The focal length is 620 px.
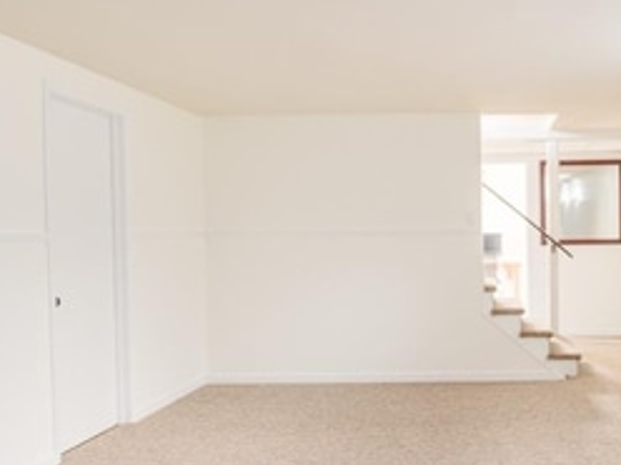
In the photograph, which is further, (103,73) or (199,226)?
(199,226)

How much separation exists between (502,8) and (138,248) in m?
3.09

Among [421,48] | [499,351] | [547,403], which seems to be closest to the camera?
[421,48]

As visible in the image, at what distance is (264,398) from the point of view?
16.6ft

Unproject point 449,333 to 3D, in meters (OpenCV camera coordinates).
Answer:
(1.21, 0.87, 5.19)

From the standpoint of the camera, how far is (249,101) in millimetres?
4990

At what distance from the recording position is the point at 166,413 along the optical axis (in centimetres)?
483

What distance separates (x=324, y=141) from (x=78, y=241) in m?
2.06

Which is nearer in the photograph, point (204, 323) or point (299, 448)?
point (299, 448)

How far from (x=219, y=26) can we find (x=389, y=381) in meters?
3.22

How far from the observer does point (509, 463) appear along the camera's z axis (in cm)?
314

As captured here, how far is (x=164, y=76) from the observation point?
4.34 metres

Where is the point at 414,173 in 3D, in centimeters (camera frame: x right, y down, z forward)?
(92, -50, 527)

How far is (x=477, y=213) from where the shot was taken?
16.8 feet

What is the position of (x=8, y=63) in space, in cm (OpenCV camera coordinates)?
(-139, -84, 370)

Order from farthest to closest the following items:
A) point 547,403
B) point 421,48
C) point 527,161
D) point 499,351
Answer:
point 527,161
point 499,351
point 547,403
point 421,48

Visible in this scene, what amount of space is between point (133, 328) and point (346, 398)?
60.6 inches

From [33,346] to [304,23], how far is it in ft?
7.17

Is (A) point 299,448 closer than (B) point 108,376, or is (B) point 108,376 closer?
(A) point 299,448

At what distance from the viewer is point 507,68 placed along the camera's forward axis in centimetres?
363

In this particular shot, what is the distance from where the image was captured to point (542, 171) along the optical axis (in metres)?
6.81

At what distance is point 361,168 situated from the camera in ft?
17.7

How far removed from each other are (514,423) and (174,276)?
283 cm
